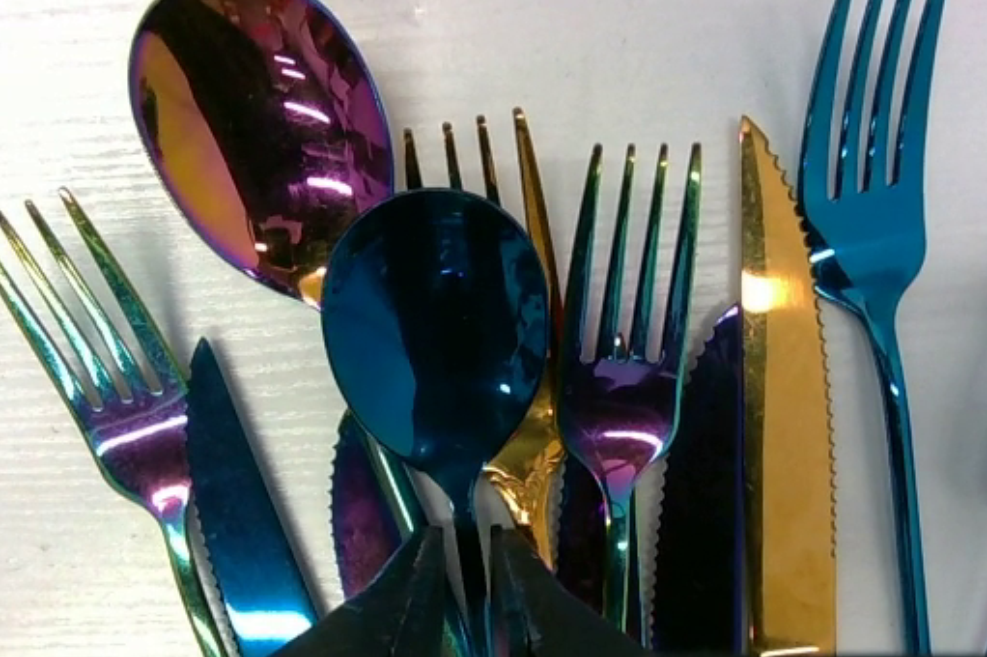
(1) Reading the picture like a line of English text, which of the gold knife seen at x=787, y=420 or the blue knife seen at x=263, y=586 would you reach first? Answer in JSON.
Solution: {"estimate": "the blue knife"}
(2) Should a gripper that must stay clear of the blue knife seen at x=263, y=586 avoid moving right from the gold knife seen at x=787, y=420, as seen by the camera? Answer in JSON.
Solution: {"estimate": "no"}
